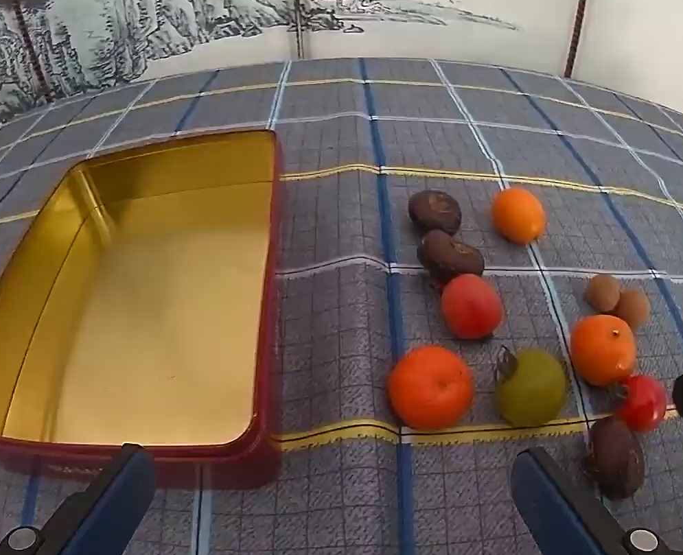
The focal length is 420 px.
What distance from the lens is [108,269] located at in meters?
0.270

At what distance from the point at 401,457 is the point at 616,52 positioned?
836 millimetres

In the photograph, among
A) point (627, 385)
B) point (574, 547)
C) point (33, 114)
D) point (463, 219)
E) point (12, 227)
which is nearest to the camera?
point (574, 547)

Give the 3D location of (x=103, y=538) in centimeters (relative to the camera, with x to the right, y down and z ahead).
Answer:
(-5.0, 5.3, 6.5)

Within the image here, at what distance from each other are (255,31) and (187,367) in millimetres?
632

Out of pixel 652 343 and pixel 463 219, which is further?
pixel 463 219

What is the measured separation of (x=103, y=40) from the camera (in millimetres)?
576

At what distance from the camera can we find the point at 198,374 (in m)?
0.213

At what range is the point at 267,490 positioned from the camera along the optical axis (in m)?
0.171

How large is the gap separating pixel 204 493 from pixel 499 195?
25.5cm

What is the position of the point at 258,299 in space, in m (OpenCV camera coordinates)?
(-0.050, 0.013, 0.248)

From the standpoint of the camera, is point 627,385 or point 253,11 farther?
point 253,11

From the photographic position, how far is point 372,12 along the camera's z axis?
0.611 metres

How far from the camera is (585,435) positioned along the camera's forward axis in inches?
7.20

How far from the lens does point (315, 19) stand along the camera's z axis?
24.56 inches

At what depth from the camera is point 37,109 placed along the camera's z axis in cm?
56.7

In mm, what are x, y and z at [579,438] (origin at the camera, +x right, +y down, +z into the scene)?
(124, 80, 182)

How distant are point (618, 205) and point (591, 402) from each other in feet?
0.708

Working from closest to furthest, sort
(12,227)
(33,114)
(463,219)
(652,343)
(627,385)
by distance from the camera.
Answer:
(627,385) → (652,343) → (463,219) → (12,227) → (33,114)

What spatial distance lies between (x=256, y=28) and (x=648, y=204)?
2.085 ft

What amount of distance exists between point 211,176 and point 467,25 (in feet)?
1.853

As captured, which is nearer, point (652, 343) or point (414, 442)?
point (414, 442)

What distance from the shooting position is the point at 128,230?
11.73 inches
